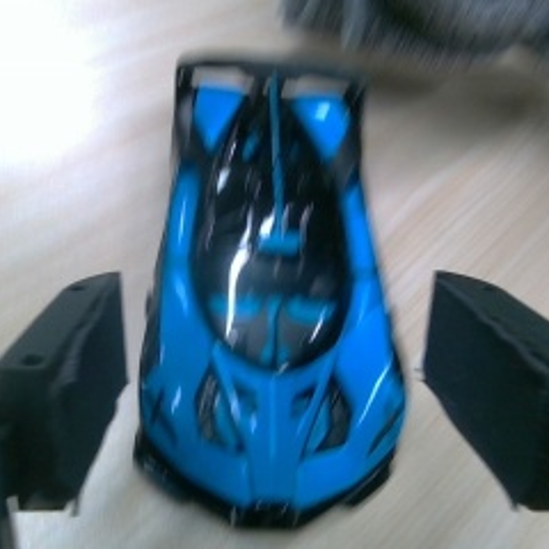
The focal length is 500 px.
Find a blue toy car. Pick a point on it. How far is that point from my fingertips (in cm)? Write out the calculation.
Where the fingertips would meet: pixel (269, 307), depth: about 11.4 cm
Blue toy car: pixel (271, 383), depth: about 12.3 cm
Forward = object depth - fingertip depth = 12.3 - 11.4 = 0.9 cm
Right of the fingertips: about 0.1 cm
Down from the fingertips: about 1.9 cm
Distance = sqrt(forward^2 + right^2 + down^2) = sqrt(0.9^2 + 0.1^2 + 1.9^2) = 2.1 cm
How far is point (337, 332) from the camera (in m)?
0.13
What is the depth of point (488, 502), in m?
0.13
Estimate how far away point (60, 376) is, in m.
0.07
